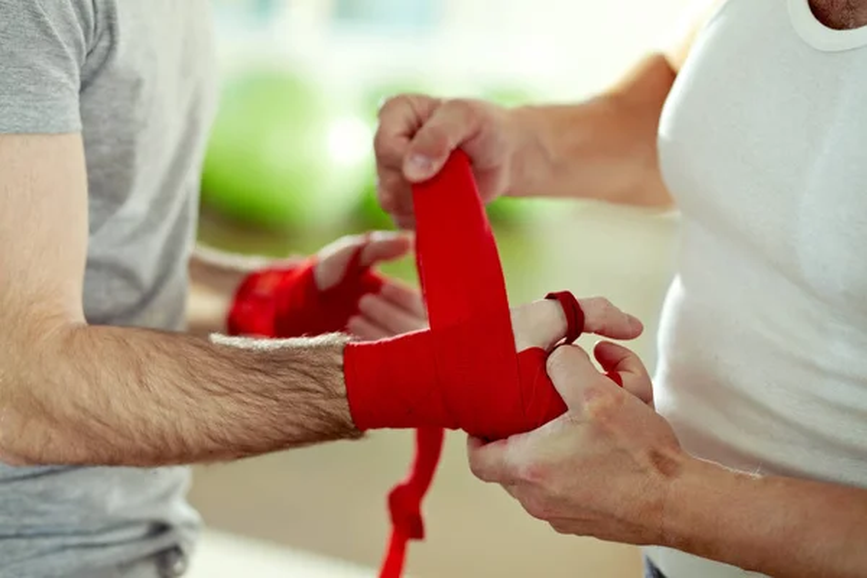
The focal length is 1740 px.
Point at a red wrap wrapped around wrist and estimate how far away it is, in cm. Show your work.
Position in the image: (451, 382)
Opposite edges: (347, 379), (552, 385)
Size in the image = √((552 − 347)² + (385 − 379)²) = 205 px
True size ≈ 16.0 cm
Depth = focal length × true size ÷ size in the image = 1740 × 16.0 ÷ 205 = 135.8 cm
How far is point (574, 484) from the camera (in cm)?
133.7
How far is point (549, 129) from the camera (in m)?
1.719
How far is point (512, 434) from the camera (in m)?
1.364
